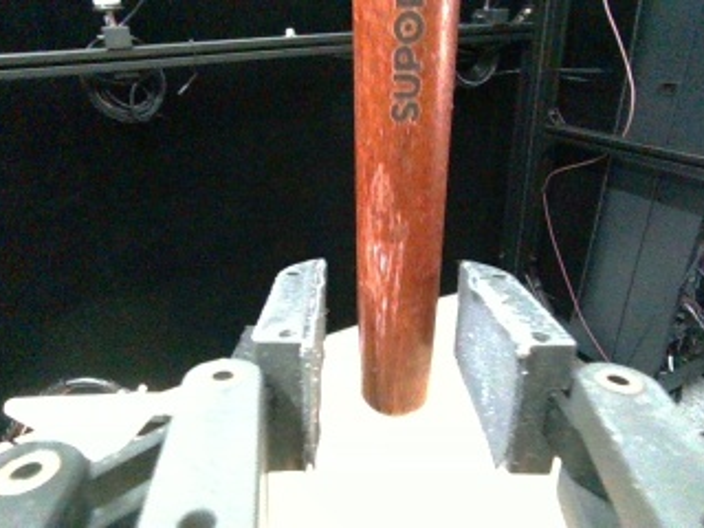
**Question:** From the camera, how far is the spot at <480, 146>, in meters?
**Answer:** Maybe 1.312 metres.

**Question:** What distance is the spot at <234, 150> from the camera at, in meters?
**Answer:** Depth: 0.976 metres.

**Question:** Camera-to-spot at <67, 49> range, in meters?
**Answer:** Looks like 0.800 metres.

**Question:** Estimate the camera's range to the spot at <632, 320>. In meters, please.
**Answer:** Around 1.286 metres.

